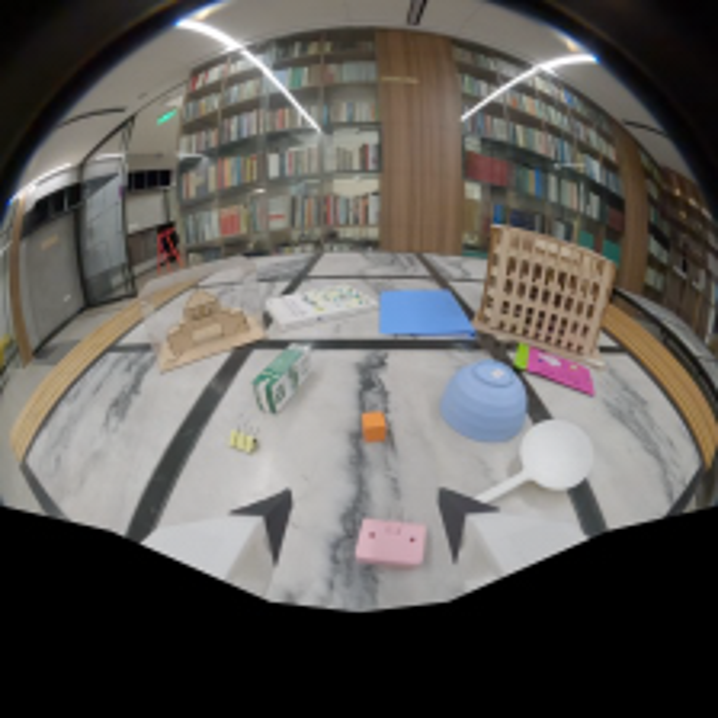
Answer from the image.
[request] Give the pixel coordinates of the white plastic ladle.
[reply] 546,459
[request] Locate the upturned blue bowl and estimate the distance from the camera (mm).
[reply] 485,399, 355 mm
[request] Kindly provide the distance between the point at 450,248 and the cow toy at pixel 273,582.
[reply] I can't spot any cow toy.
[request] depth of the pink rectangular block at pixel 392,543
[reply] Somewhere near 225 mm.
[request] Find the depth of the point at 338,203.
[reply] The depth is 2032 mm.
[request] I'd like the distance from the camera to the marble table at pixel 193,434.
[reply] Its depth is about 371 mm.
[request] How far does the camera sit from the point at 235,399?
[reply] About 450 mm.
